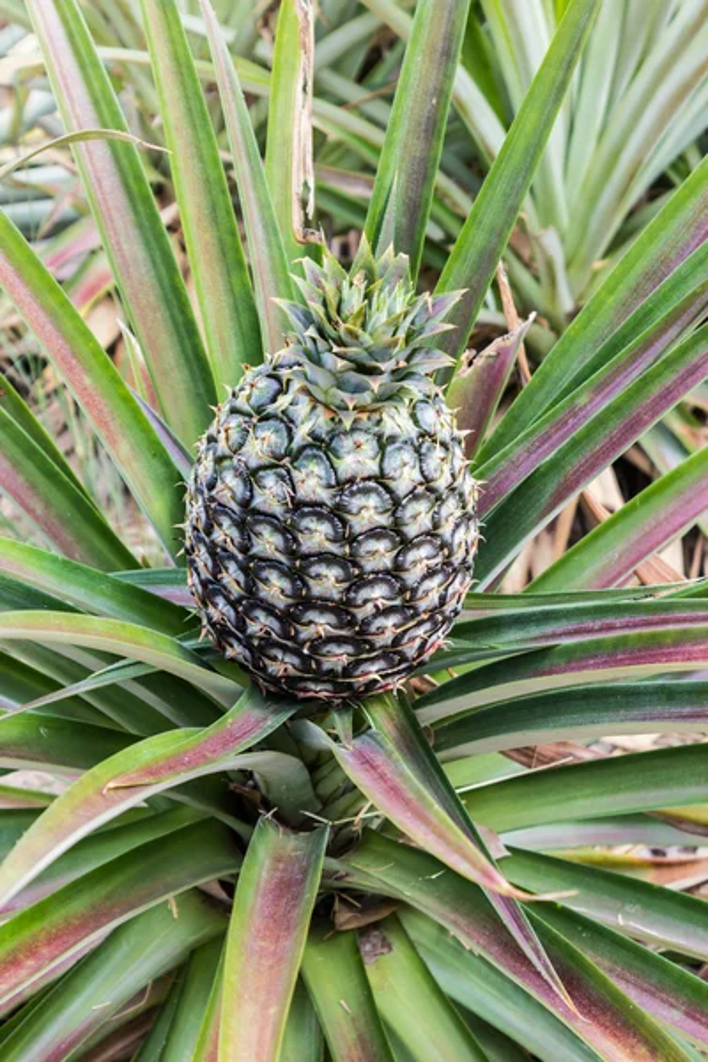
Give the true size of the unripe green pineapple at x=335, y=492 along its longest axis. Approximately 8.0 in.
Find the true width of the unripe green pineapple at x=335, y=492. Approximately 5.0 in.
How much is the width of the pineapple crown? Approximately 2.9 in.
